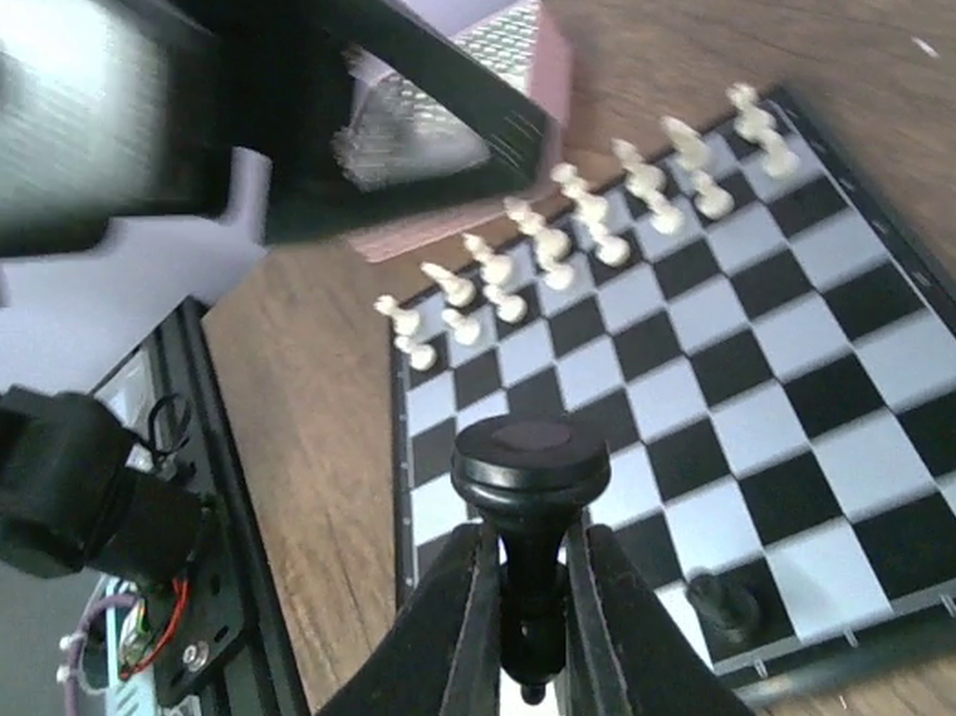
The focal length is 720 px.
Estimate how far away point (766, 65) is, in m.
0.431
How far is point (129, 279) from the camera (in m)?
0.671
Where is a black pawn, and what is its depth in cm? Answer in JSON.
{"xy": [726, 605], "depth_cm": 24.9}
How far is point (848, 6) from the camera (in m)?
0.421
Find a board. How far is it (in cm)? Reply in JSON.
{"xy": [830, 440], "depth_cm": 26.9}
